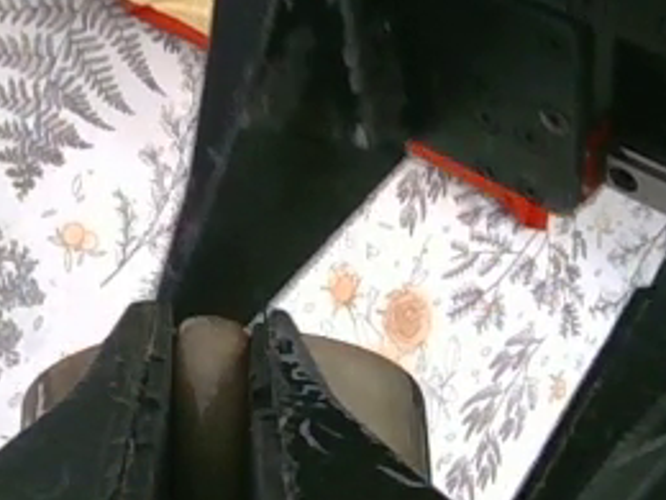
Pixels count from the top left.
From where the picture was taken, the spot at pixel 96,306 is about 47.0 cm away.
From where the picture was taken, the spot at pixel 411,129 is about 22.5 cm away.
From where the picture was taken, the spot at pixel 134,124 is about 48.8 cm away.
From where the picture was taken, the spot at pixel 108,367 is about 11.4 cm away.
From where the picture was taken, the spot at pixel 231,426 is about 9.9 cm away.
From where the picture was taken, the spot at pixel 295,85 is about 18.4 cm away.
